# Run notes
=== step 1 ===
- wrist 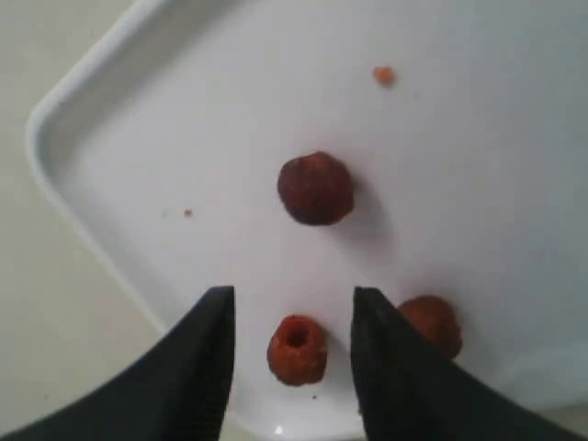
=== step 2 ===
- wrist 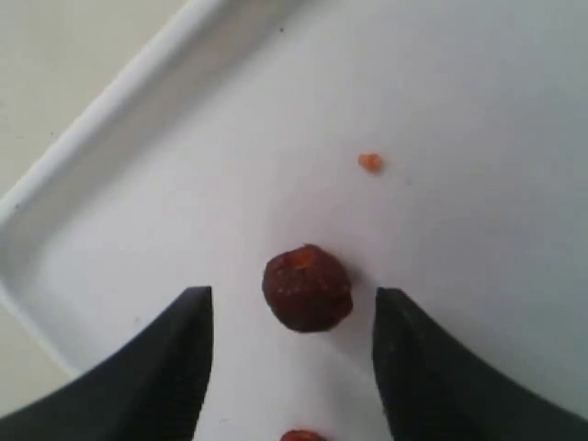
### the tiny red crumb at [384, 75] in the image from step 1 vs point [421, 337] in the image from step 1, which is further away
The tiny red crumb at [384, 75] in the image from step 1

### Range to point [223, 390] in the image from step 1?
4.1 inches

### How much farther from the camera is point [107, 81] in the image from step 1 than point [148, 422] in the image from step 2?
4.0 inches

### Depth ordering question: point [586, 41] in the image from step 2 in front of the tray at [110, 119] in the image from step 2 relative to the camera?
Yes

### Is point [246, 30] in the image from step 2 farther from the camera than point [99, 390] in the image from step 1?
Yes

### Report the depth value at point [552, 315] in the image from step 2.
5.0 inches

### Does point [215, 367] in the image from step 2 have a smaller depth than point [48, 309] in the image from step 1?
Yes

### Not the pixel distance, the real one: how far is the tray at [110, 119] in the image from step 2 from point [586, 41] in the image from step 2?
5.2 inches

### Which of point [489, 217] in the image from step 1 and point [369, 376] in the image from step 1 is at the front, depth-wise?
Point [369, 376] in the image from step 1

